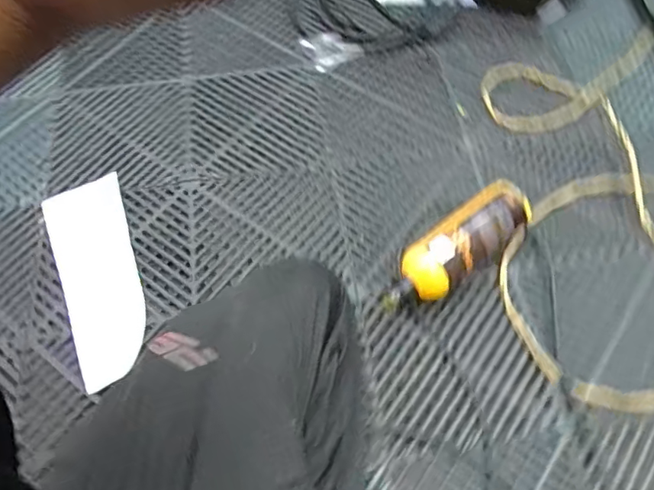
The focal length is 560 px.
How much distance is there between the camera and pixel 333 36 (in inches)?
35.39

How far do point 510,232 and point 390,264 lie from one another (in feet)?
0.505

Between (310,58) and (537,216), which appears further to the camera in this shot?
(310,58)

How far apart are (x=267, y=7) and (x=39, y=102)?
0.393 meters

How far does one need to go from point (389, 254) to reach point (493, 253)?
5.06 inches

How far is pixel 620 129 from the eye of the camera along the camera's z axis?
0.799 metres

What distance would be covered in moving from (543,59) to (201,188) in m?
0.555

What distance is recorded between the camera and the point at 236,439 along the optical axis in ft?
1.542

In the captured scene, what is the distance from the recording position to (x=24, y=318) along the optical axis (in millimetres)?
681

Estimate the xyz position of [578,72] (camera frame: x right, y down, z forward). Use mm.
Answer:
(390, -269, 871)

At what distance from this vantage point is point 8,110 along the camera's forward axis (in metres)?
0.831

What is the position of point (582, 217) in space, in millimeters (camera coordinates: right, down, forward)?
(342, -37, 750)

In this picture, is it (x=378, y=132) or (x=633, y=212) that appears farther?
(x=378, y=132)

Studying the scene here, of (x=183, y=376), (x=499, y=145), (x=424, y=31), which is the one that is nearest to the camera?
(x=183, y=376)

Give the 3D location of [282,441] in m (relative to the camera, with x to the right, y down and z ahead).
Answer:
(-0.037, 0.163, 0.464)

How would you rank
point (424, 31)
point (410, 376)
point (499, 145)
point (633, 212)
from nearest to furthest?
point (410, 376), point (633, 212), point (499, 145), point (424, 31)

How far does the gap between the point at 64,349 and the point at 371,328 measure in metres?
0.362

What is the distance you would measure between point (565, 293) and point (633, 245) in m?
0.121

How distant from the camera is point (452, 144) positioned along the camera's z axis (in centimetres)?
82.5

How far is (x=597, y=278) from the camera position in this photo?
2.322ft

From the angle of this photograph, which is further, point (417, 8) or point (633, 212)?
point (417, 8)

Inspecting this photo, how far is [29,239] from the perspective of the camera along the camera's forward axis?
0.744 metres

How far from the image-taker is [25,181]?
2.545 feet
